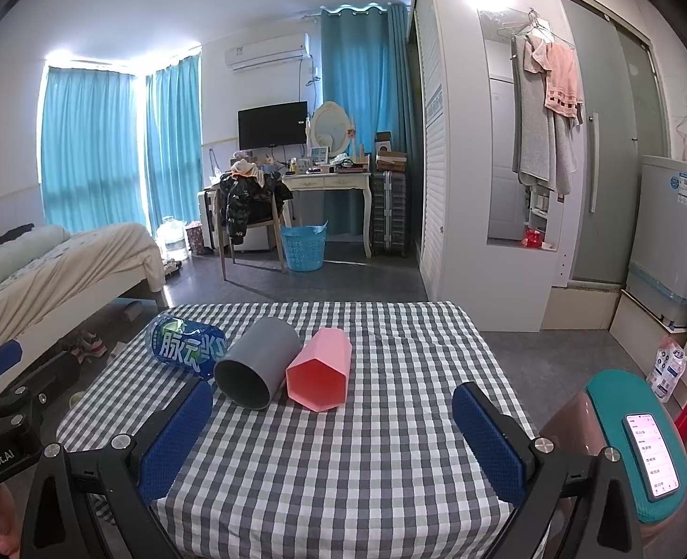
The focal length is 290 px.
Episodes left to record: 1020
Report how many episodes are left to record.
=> 1020 episodes
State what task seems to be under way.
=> handling cups and a bottle
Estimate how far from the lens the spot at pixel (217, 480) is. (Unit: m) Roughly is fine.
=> 0.20 m
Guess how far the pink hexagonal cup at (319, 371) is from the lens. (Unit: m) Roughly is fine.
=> 0.27 m
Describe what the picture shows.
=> Two black gripper arms with blue pads reach over a checked cloth holding a blue bottle, a grey cup and a pink hexagonal cup, with a bed, a desk and blue curtains behind.
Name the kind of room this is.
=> a bedroom
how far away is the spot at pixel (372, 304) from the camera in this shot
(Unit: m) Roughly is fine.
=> 0.50 m
